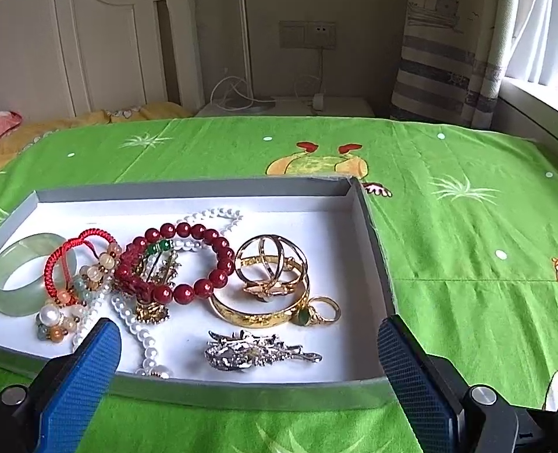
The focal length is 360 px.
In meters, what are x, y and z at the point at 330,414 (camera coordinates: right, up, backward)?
(0.026, -0.089, -0.153)

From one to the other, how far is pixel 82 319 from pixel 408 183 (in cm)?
29.2

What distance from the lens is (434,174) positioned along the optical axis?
34.2 centimetres

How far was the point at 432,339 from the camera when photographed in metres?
0.183

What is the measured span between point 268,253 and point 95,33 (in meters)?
1.175

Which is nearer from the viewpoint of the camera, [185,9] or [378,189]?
[378,189]

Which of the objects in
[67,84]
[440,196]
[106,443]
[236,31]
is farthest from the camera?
[67,84]

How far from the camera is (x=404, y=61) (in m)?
0.770

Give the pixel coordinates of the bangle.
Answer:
(24,273)

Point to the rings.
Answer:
(272,264)

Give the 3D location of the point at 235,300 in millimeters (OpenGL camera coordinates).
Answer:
(-25, -44, -211)

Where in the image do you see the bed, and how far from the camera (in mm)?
[481,204], 294 mm

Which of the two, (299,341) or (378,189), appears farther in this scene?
(378,189)

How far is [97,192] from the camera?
28.3cm

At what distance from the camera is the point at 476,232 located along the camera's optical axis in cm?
25.8

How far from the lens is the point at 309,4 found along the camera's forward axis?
93.5 cm

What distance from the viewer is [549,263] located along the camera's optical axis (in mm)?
224

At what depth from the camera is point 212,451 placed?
0.450ft

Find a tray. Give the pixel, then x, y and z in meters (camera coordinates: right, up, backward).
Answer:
(248, 395), at (-0.012, -0.073, -0.143)

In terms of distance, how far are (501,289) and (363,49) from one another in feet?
3.272

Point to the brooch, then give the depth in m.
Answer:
(258, 351), 0.174 m

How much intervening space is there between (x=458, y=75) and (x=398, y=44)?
365mm
